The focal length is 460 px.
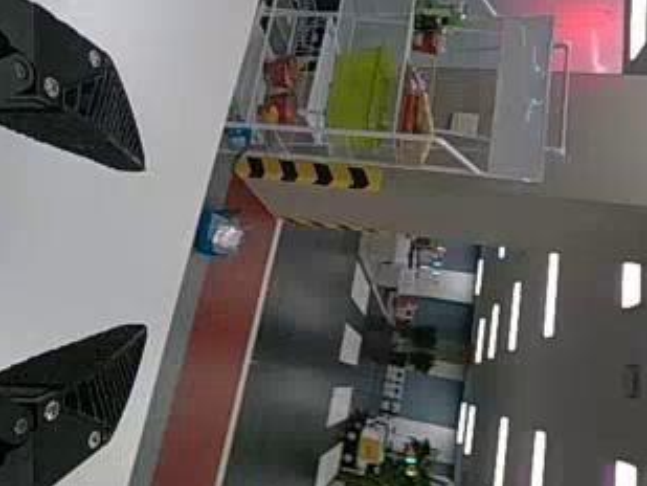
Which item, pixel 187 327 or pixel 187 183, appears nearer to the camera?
pixel 187 183

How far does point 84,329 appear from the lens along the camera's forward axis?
1.359 ft

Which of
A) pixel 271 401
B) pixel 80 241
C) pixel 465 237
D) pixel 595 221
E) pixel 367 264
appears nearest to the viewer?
pixel 80 241

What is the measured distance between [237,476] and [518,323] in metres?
5.744

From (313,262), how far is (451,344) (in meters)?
8.215

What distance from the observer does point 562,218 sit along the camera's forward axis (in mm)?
2279

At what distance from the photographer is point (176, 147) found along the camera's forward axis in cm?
52.3

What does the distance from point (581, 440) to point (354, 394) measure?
407.1cm

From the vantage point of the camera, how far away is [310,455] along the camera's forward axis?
523.2cm

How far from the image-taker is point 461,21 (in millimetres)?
1809

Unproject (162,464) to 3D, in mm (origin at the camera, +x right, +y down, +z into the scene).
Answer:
(-805, 1102, 2223)

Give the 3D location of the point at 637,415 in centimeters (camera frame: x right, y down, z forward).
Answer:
(229.6, 126.7, 336.0)

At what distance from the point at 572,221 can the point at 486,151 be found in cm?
55.4

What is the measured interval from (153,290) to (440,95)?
217.7 centimetres

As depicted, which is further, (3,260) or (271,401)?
(271,401)

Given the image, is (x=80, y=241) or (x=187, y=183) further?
(x=187, y=183)

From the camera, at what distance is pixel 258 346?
3237 mm

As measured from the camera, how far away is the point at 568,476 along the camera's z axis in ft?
14.704

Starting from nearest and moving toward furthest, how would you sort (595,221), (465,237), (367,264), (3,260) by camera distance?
(3,260) < (595,221) < (465,237) < (367,264)

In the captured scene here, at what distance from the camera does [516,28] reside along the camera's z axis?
6.093 feet

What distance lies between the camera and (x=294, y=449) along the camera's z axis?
444.6cm

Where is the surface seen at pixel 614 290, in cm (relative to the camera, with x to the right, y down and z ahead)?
(260.3, 42.3, 411.8)

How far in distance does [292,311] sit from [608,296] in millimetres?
2916
